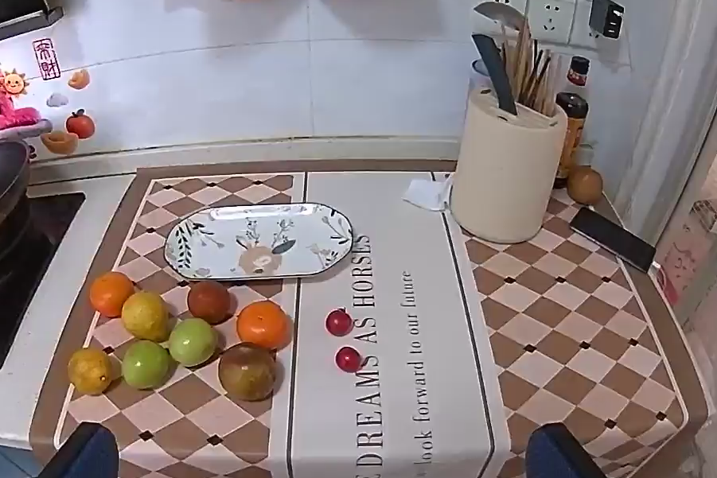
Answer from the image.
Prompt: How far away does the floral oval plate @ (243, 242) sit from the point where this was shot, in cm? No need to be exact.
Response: approx. 74 cm

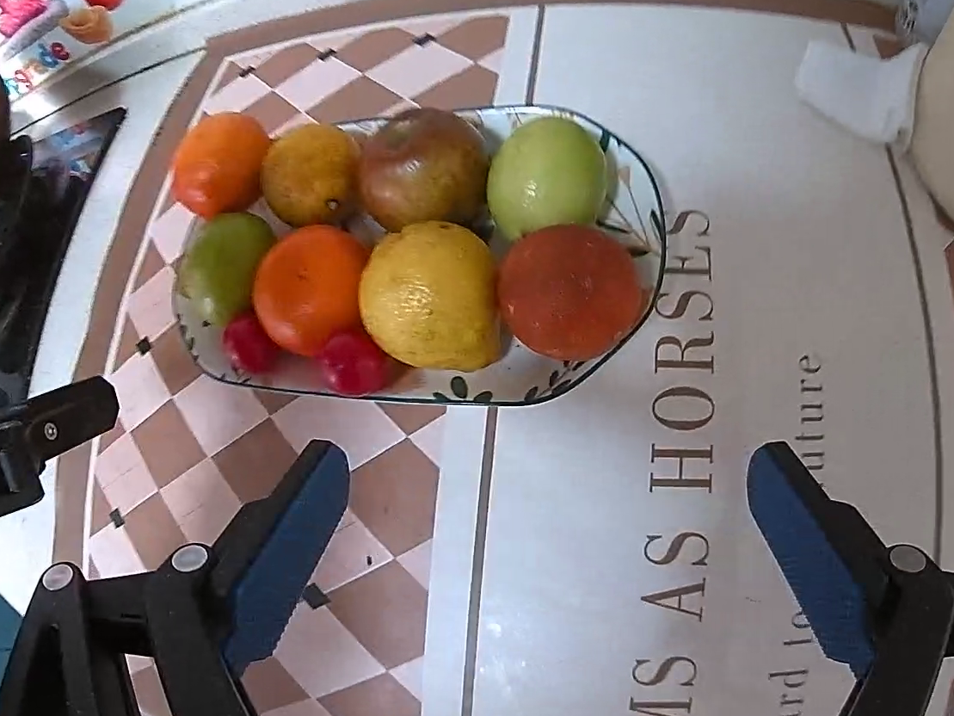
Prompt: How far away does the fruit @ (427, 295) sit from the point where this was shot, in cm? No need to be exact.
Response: approx. 20 cm

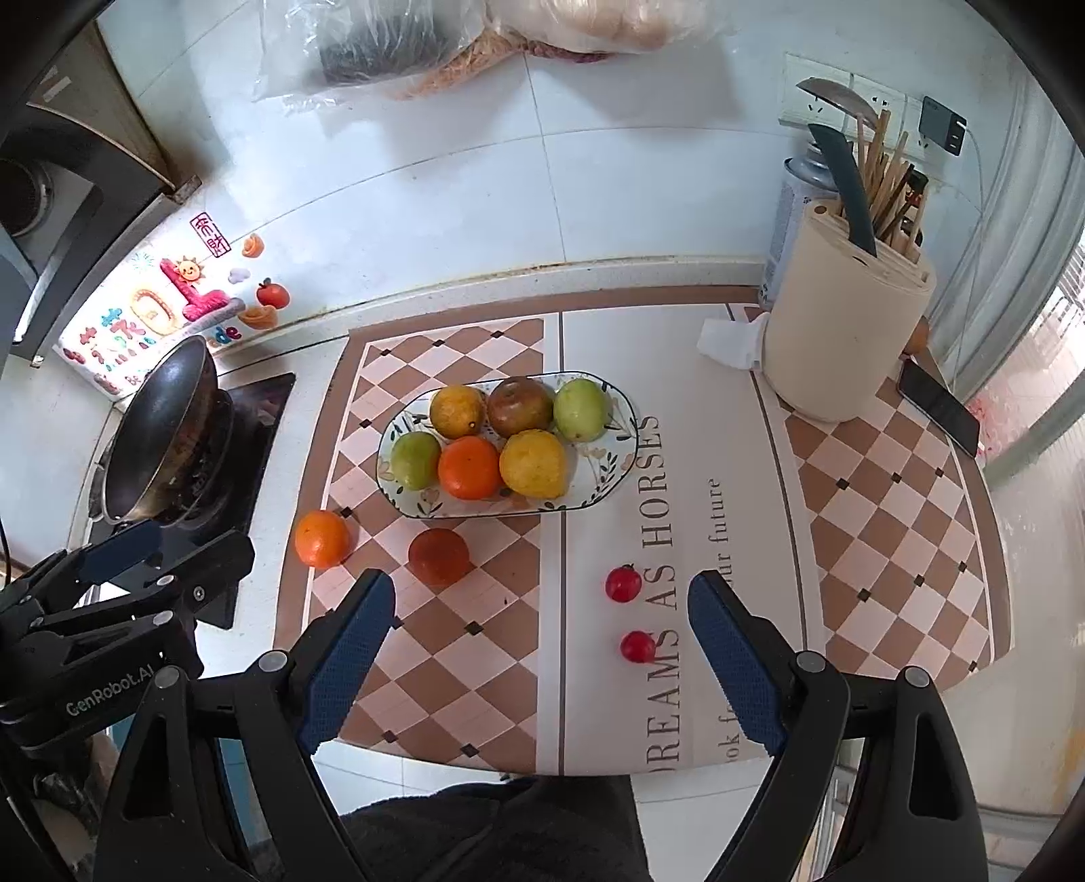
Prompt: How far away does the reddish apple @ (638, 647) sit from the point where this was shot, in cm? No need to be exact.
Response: approx. 32 cm

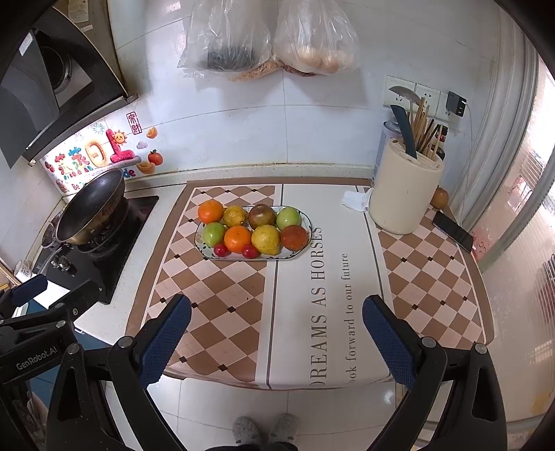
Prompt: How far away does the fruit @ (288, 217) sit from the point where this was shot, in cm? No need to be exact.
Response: approx. 47 cm

